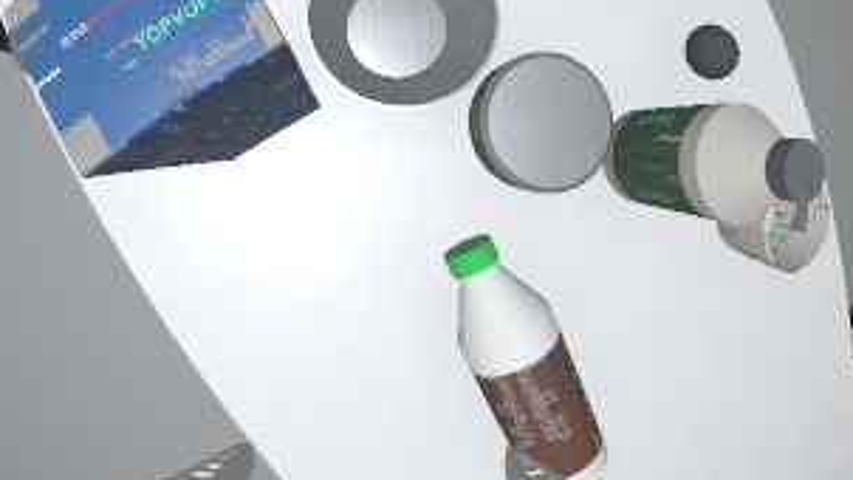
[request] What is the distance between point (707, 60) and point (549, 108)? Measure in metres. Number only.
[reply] 0.126
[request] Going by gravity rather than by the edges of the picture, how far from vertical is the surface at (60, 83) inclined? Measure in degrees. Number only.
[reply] 90
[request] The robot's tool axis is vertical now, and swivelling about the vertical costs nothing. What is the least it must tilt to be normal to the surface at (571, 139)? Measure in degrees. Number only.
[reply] 0
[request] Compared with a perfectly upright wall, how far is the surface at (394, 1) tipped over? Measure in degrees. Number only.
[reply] 90
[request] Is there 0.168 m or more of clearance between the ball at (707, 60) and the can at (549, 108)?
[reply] No.
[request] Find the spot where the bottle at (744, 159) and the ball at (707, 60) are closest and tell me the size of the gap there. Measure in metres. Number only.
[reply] 0.038
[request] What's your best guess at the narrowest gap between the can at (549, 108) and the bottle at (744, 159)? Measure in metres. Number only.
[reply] 0.010
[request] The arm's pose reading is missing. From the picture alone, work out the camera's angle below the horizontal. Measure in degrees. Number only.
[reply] 77
